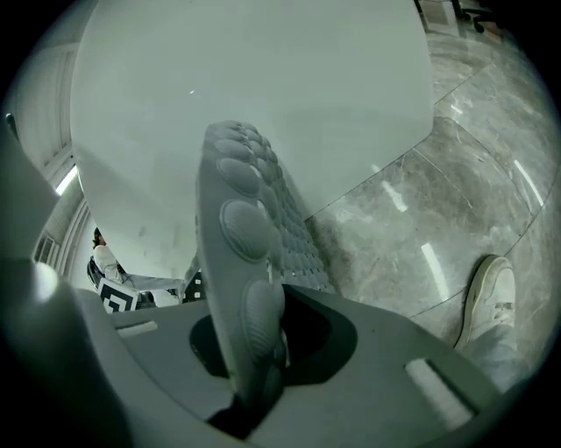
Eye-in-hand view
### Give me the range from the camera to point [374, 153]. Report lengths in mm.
261 millimeters

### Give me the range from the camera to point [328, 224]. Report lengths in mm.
354 millimeters

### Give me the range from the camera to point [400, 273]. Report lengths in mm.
210 millimeters

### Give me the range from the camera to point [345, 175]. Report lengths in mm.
308 millimeters

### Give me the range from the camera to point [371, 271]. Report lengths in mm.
252 millimeters

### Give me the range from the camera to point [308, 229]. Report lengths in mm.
393 millimeters

